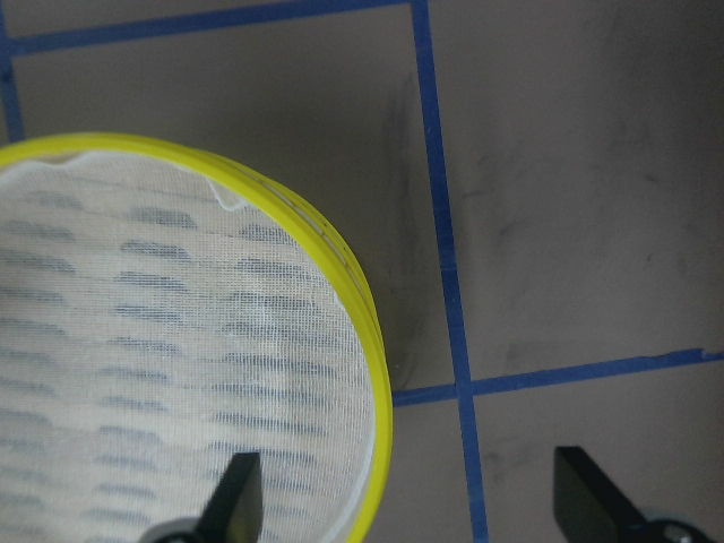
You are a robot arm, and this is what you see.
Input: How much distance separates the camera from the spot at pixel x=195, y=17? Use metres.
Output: The depth is 0.298 m.
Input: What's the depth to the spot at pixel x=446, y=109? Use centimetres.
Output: Somewhere near 30.8 cm.
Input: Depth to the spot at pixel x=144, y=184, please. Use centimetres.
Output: 21.5 cm from the camera.
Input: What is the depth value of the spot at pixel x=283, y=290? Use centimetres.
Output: Depth: 22.6 cm.
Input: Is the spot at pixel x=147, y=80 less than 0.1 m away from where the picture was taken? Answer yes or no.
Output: no
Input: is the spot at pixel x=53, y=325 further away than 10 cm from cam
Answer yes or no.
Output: yes
